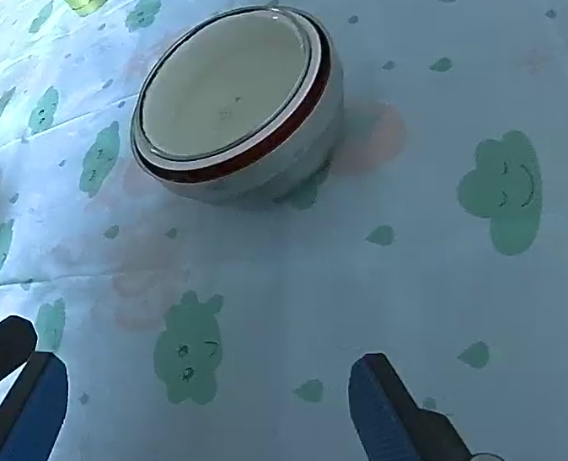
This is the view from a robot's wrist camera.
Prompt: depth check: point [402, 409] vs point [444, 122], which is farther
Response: Farther: point [444, 122]

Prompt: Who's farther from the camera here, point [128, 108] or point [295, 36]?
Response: Probably point [128, 108].

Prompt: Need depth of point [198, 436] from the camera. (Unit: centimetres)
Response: Close to 24.9 centimeters.

